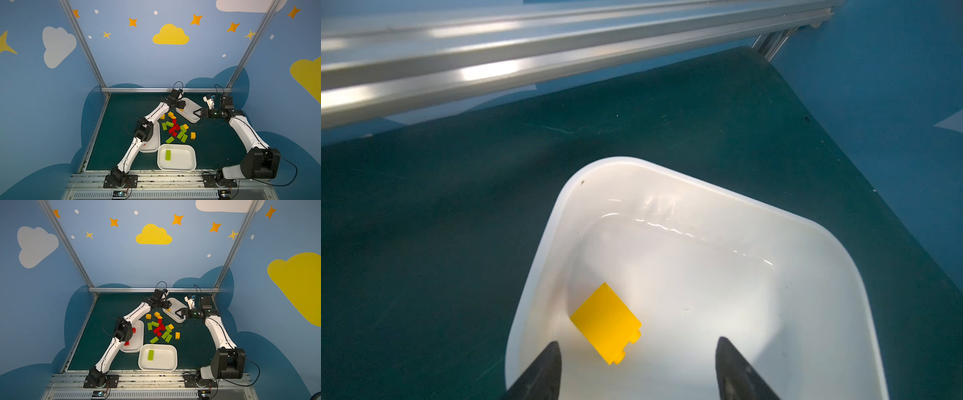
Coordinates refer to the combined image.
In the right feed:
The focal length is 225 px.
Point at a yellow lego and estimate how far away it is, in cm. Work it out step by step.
Pixel: (605, 323)
Opposite edges: (587, 300), (626, 345)
Size in pixels = sqrt((626 - 587)**2 + (345 - 300)**2) = 60 px
Real size ~ 3.7 cm
Depth = focal length * real size / size in pixels = 225 * 3.7 / 60 = 13.9 cm
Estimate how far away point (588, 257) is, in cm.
18.1
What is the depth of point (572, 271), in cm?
17.1
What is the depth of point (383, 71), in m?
0.124
